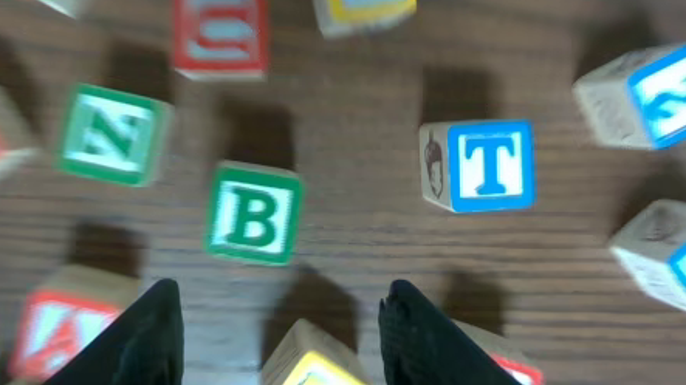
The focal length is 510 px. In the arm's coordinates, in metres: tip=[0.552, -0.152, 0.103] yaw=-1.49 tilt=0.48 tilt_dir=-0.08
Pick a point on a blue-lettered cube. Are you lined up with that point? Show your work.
Blue-lettered cube: at (476, 153)
Going straight down, the gripper lands at: (256, 235)
Error right in the image ≈ 0.077 m
Error up in the image ≈ 0.028 m
Image right, in the arm's axes = (cos(yaw), sin(yaw)) = (cos(-1.49), sin(-1.49)) = (0.081, -0.997)
Image up, in the arm's axes = (-sin(yaw), cos(yaw)) = (0.997, 0.081)
Move = error right × image right + error up × image up = 0.077 × (0.081, -0.997) + 0.028 × (0.997, 0.081) = (0.034, -0.075) m
New position = tip + move = (0.552, -0.152) + (0.034, -0.075) = (0.586, -0.227) m
Distance to move = √(0.034² + (-0.075)²) = 0.082 m
Lined up (within 0.02 m)? 0.082 ≥ 0.02, so no
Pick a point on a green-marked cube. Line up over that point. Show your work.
Green-marked cube: at (259, 192)
Going straight down, the gripper lands at: (256, 235)
Error right in the image ≈ 0.001 m
Error up in the image ≈ 0.014 m
Image right, in the arm's axes = (cos(yaw), sin(yaw)) = (cos(-1.49), sin(-1.49)) = (0.081, -0.997)
Image up, in the arm's axes = (-sin(yaw), cos(yaw)) = (0.997, 0.081)
Move = error right × image right + error up × image up = 0.001 × (0.081, -0.997) + 0.014 × (0.997, 0.081) = (0.014, 0.000) m
New position = tip + move = (0.552, -0.152) + (0.014, 0.000) = (0.566, -0.152) m
Distance to move = √(0.014² + 0.000²) = 0.014 m
Lined up to begin with (within 0.02 m)? 0.014 < 0.02, so yes
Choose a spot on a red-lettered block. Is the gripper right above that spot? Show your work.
Red-lettered block: at (220, 6)
Going straight down, the gripper lands at: (256, 235)
Error right in the image ≈ -0.013 m
Error up in the image ≈ 0.076 m
Image right, in the arm's axes = (cos(yaw), sin(yaw)) = (cos(-1.49), sin(-1.49)) = (0.081, -0.997)
Image up, in the arm's axes = (-sin(yaw), cos(yaw)) = (0.997, 0.081)
Move = error right × image right + error up × image up = -0.013 × (0.081, -0.997) + 0.076 × (0.997, 0.081) = (0.075, 0.019) m
New position = tip + move = (0.552, -0.152) + (0.075, 0.019) = (0.627, -0.133) m
Distance to move = √(0.075² + 0.019²) = 0.077 m
Lined up (within 0.02 m)? 0.077 ≥ 0.02, so no
